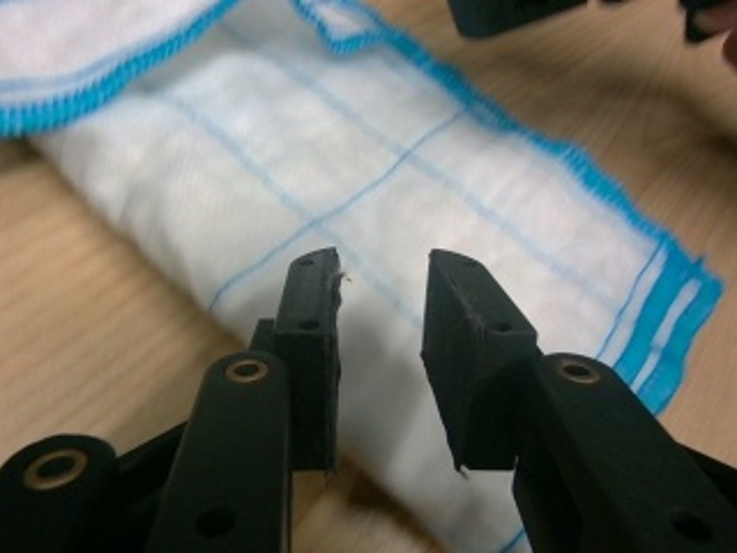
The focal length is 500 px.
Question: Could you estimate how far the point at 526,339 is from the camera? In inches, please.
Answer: 2.9 inches.

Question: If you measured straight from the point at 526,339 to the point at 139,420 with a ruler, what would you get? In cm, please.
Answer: 8.5 centimetres or so.

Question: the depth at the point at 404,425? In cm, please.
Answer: The depth is 12.0 centimetres.

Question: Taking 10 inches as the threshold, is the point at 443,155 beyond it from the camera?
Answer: nope

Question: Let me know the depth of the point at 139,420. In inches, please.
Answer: Its depth is about 4.3 inches.

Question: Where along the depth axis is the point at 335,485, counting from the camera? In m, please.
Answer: It's roughly 0.113 metres from the lens.

